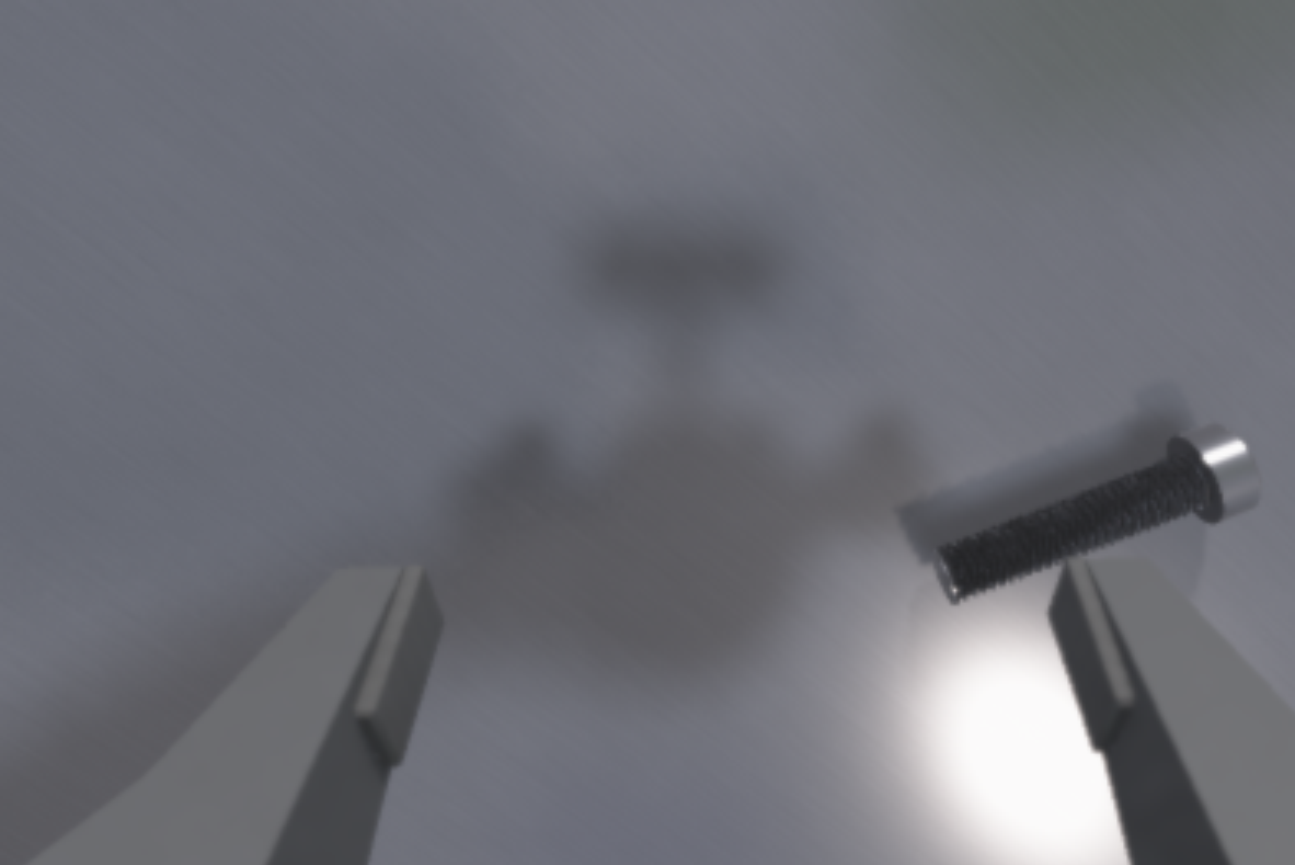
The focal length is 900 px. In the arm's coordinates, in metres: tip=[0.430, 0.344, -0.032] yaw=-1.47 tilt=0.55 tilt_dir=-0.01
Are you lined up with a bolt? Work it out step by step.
Bolt: pixel (1109, 511)
Spot straight below the gripper: (727, 487)
Error right in the image ~ 0.061 m
Error up in the image ~ -0.004 m
Image right, in the arm's axes = (cos(yaw), sin(yaw)) = (cos(-1.47), sin(-1.47)) = (0.101, -0.995)
Image up, in the arm's axes = (-sin(yaw), cos(yaw)) = (0.995, 0.101)
Move = error right * image right + error up * image up = 0.061 * (0.101, -0.995) + (-0.004) * (0.995, 0.101) = (0.002, -0.061) m
Goal = tip + move = (0.430, 0.344) + (0.002, -0.061) = (0.432, 0.283) m
Distance to move = sqrt(0.002**2 + (-0.061)**2) = 0.061 m
Lined up (within 0.02 m)? 0.061 >= 0.02, so no
